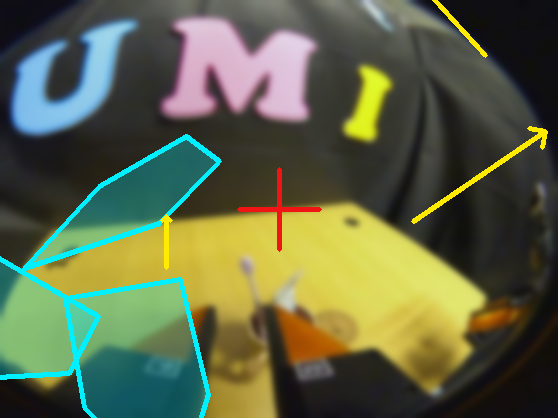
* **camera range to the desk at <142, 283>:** 0.303 metres.
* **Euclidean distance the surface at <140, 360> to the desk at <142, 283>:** 0.330 metres.
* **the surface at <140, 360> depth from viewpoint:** 0.050 metres.
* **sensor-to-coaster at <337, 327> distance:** 0.288 metres.
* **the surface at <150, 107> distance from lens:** 0.315 metres.
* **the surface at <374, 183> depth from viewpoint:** 0.753 metres.
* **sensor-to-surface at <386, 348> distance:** 0.239 metres.
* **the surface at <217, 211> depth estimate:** 0.562 metres.
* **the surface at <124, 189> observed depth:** 0.394 metres.
